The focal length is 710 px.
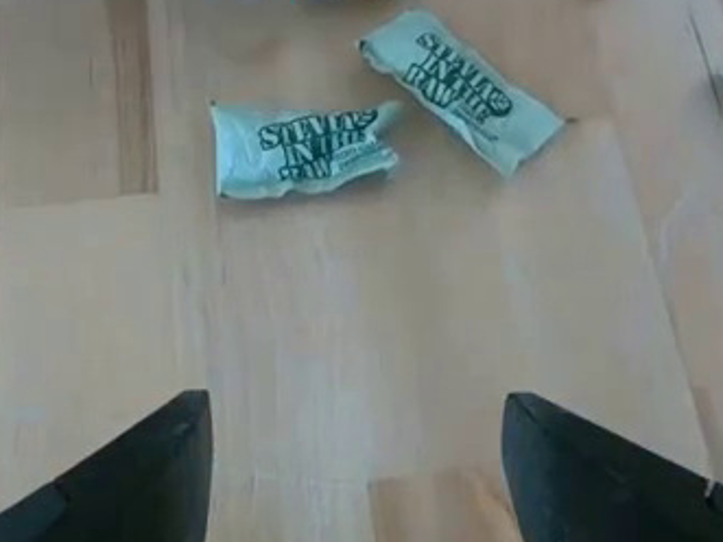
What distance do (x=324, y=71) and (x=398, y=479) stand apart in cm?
11.5

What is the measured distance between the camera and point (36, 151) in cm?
18.4

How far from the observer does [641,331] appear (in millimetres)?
191

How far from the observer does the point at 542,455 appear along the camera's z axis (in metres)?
0.093

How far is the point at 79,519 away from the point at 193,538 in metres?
0.029

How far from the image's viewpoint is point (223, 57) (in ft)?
0.662

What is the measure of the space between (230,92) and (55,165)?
52mm

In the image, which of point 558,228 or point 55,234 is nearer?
point 55,234

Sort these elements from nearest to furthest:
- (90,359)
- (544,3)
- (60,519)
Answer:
(60,519) < (90,359) < (544,3)

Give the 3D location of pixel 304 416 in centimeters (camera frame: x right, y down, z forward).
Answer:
(-1.4, 3.5, 17.1)

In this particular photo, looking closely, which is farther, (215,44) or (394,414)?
(215,44)

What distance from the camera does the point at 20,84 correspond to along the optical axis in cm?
19.0

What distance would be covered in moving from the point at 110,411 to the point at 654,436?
0.135 m

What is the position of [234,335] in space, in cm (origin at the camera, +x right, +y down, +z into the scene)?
(-3.2, 1.6, 17.5)

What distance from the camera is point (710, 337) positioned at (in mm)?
194

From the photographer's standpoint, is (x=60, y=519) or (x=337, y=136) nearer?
(x=60, y=519)

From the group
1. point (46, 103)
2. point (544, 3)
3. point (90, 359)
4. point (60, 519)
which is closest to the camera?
point (60, 519)

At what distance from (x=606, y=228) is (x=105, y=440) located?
0.142 meters

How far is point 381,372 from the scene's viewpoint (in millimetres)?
177

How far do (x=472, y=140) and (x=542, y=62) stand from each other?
0.041 metres

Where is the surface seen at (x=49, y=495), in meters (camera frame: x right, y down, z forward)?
(-0.031, 0.022, 0.067)

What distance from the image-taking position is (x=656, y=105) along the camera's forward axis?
217 millimetres

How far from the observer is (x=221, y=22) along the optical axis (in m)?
0.206
